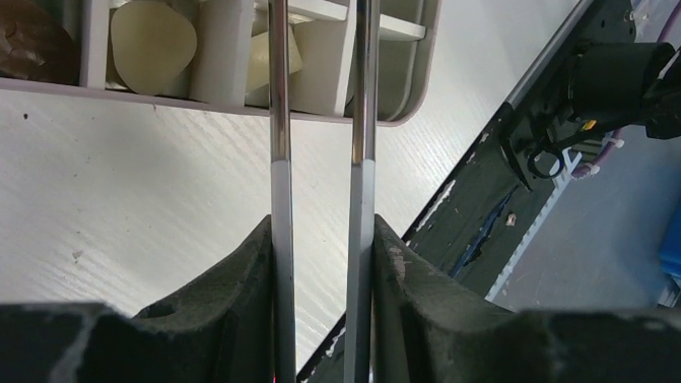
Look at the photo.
After a left-right flip of the image, is the metal tweezers seen at (362, 172) to the right or left of the chocolate seen at (10, 32)?
left

In a horizontally flipped copy of this photo, which side would the metal tweezers seen at (362, 172) be on compared with the chocolate seen at (10, 32), right or left?
left

